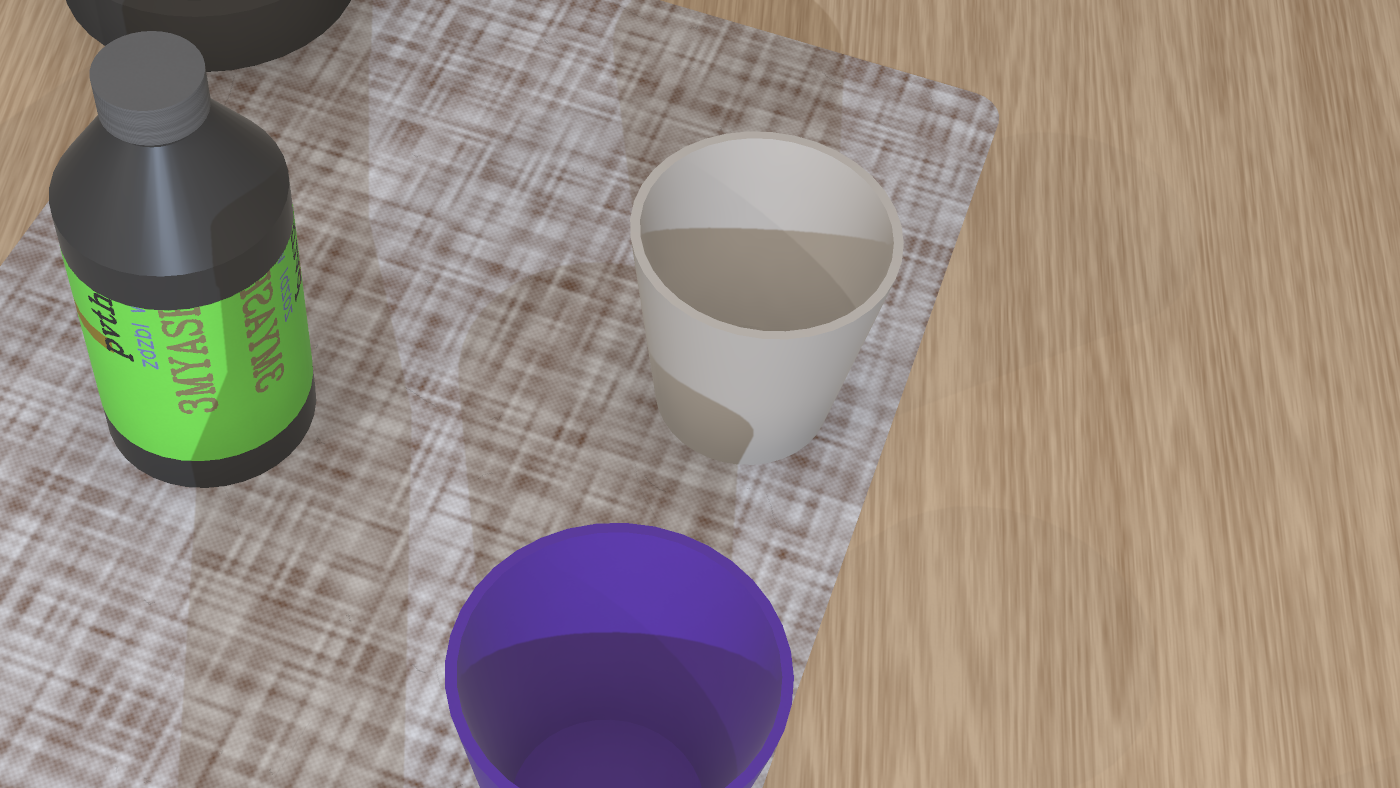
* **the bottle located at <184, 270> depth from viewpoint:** 55.9 centimetres
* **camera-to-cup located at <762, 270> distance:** 67.4 centimetres
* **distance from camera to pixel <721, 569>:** 53.9 centimetres
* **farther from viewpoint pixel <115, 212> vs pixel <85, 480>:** pixel <85, 480>
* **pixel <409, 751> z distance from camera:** 59.2 centimetres
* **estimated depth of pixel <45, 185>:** 71.1 centimetres
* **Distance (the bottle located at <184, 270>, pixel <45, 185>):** 18.0 centimetres
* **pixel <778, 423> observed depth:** 63.8 centimetres
